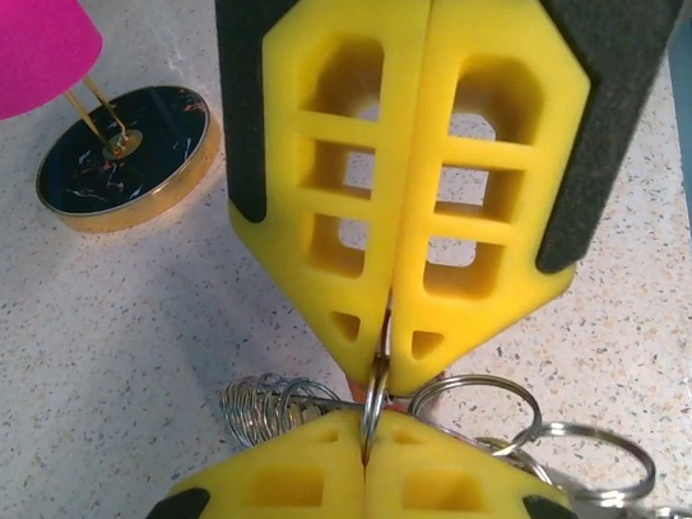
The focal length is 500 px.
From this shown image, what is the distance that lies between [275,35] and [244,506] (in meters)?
0.060

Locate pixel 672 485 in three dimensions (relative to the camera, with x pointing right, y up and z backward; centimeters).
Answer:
(14.1, -9.8, -20.9)

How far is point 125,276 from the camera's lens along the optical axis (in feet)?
1.169

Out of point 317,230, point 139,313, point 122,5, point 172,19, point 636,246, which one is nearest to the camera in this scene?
point 317,230

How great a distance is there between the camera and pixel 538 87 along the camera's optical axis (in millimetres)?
61

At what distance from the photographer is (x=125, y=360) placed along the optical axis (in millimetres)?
315

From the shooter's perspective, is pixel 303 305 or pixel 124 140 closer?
pixel 303 305

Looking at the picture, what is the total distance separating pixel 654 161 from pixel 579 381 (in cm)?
15.8

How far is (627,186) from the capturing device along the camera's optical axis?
0.978ft

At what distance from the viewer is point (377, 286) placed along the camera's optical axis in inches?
3.04

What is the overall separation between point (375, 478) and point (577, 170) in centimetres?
4.9

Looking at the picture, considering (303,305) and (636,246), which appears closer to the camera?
(303,305)

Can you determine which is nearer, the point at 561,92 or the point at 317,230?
the point at 561,92

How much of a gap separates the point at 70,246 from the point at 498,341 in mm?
325

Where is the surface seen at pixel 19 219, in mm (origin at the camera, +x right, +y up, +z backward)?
(-276, 33, -422)

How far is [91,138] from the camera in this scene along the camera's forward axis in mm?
430

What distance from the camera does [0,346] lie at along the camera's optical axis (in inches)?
13.63

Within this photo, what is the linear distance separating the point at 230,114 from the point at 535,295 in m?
0.052

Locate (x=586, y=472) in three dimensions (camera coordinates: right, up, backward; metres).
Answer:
(0.109, -0.096, -0.220)

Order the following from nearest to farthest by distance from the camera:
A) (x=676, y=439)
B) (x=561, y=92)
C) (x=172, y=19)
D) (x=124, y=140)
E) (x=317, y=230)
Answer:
1. (x=561, y=92)
2. (x=317, y=230)
3. (x=676, y=439)
4. (x=124, y=140)
5. (x=172, y=19)

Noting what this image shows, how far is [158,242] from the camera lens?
368 millimetres

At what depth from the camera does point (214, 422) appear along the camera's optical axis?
277 mm

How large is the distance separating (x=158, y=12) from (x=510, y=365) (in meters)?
0.570
